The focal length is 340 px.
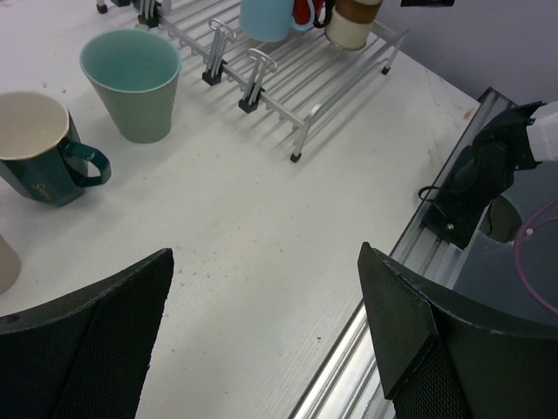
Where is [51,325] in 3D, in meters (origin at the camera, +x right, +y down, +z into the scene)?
(-0.048, 0.023, 0.070)

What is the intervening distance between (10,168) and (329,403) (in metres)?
0.387

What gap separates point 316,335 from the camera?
391 mm

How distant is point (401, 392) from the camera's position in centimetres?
10.2

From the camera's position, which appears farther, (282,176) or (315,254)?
(282,176)

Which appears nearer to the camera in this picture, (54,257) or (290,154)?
(54,257)

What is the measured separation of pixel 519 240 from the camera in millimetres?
509

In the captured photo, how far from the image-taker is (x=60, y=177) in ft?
1.132

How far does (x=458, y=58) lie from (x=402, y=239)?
45.2cm

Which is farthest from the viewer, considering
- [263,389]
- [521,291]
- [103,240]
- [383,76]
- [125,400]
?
[383,76]

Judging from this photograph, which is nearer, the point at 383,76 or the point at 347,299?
the point at 347,299

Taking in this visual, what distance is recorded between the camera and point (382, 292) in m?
0.114

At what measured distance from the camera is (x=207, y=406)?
33.6cm

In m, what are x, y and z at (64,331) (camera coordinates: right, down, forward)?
(-0.048, 0.026, 0.073)

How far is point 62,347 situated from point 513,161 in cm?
48.6

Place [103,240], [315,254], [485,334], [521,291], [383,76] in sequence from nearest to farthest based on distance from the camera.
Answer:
1. [485,334]
2. [103,240]
3. [315,254]
4. [521,291]
5. [383,76]

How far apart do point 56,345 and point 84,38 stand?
1.978 feet

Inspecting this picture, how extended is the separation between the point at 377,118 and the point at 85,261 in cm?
48.7

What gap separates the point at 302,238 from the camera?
17.53 inches

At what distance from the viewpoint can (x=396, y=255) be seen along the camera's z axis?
1.514 feet

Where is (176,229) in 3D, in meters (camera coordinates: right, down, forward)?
(-0.132, 0.021, 0.414)

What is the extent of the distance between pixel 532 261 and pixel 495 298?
10.3 cm

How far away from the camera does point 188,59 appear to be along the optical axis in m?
0.552
